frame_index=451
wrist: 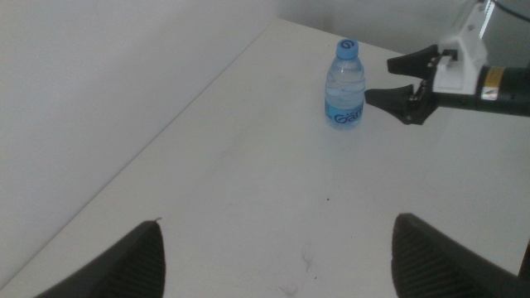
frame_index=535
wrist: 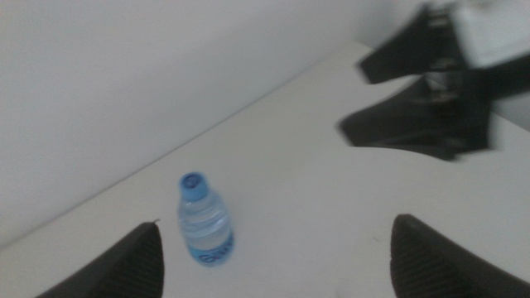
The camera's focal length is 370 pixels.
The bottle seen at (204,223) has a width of 62 millimeters.
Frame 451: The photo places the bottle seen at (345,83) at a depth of 580 millimeters.
